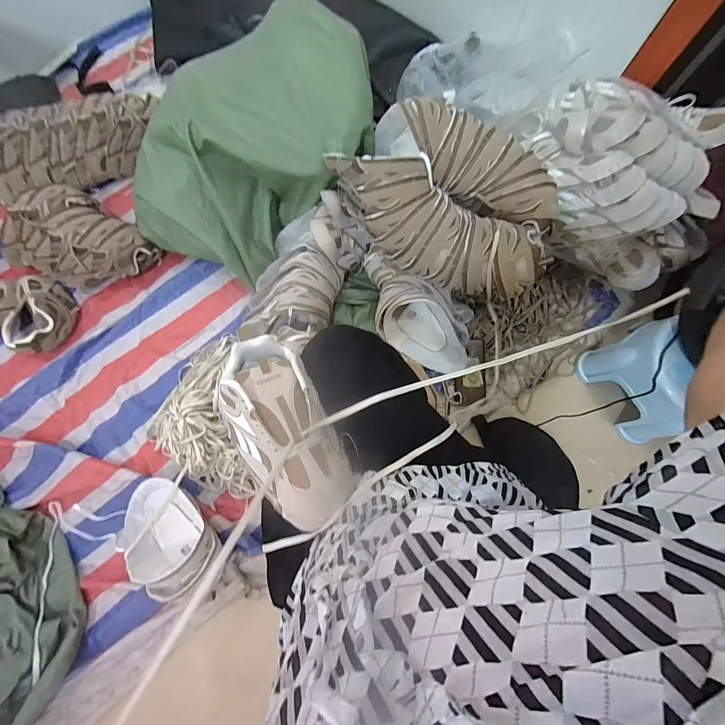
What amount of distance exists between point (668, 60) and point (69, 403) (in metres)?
1.59

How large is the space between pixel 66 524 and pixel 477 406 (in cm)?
105.9

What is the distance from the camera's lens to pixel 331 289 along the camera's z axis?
814 mm

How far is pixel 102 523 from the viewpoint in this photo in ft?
2.60

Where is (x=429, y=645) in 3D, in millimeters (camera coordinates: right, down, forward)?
(39, 162, 186)

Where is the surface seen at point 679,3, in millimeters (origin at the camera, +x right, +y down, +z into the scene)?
(609, -690, 624)

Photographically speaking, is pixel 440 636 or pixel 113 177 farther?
pixel 113 177

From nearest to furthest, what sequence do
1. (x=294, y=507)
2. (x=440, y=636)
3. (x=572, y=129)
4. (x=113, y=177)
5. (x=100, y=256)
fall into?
(x=440, y=636)
(x=294, y=507)
(x=572, y=129)
(x=100, y=256)
(x=113, y=177)

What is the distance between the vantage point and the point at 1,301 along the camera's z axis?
90.8 cm

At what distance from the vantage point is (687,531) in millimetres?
164

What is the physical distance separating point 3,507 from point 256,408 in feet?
2.83

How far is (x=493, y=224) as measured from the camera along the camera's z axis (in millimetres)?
616

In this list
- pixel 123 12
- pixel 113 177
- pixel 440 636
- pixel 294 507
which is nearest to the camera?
pixel 440 636

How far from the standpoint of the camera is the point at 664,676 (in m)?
0.12

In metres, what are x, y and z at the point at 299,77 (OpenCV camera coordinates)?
(-0.135, -0.614, 0.700)

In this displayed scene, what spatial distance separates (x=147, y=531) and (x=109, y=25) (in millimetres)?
1695

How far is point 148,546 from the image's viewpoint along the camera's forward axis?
0.72 metres

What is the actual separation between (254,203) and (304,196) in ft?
0.43

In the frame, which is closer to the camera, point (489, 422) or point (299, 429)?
point (299, 429)

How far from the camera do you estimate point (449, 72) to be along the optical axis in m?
1.00

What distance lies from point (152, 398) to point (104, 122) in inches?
30.92

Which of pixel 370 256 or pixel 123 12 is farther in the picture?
pixel 123 12

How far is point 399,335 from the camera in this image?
0.84m
